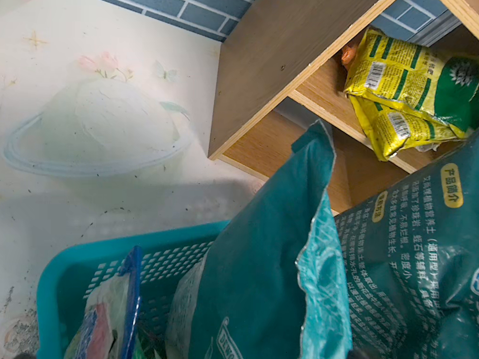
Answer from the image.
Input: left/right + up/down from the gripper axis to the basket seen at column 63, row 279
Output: 10.5 cm left, then 10.1 cm down
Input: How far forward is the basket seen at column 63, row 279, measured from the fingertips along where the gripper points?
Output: 13.3 cm
